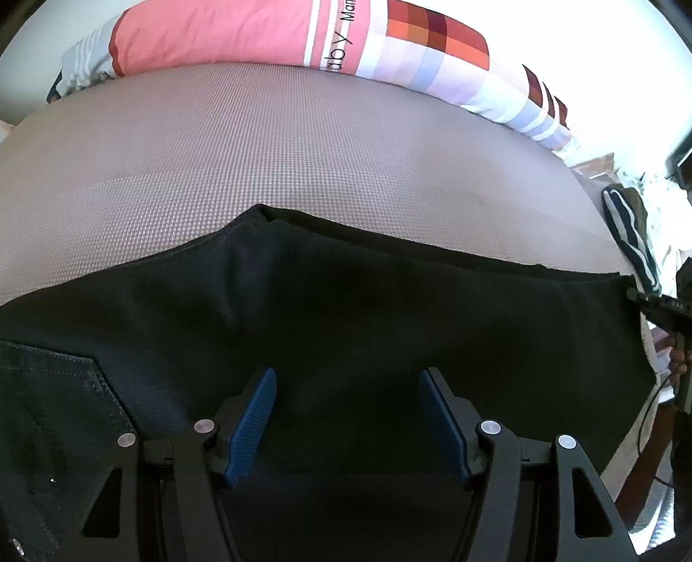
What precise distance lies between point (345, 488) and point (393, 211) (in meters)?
0.183

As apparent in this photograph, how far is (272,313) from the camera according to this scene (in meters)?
0.135

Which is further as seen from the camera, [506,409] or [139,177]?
[139,177]

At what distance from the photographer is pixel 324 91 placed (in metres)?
0.287

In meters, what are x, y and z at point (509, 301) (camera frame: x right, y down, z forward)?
(0.118, 0.013, 0.180)

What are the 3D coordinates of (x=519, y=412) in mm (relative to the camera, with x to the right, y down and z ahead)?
(114, 84, 143)

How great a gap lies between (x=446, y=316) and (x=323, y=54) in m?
0.362

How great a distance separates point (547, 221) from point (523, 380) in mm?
247

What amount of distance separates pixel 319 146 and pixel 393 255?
129 mm

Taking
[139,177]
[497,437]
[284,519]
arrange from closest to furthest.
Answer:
[497,437]
[284,519]
[139,177]

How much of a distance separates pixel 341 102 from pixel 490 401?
0.324m

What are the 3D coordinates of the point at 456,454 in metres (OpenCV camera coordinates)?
(0.031, 0.049, 0.064)

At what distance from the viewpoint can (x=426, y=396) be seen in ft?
0.332

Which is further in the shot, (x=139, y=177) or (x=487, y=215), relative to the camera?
(x=487, y=215)

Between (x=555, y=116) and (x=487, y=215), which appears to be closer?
(x=487, y=215)

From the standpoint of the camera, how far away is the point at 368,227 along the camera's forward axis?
0.192 metres

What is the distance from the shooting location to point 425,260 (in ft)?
0.569

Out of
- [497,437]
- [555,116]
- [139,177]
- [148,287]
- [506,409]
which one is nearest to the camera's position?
[497,437]

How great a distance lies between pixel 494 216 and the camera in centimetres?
25.0

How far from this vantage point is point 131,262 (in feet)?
0.406

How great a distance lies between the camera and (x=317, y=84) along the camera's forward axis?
293mm

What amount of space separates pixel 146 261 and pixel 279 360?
0.091 meters

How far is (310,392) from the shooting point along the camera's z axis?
0.121 metres
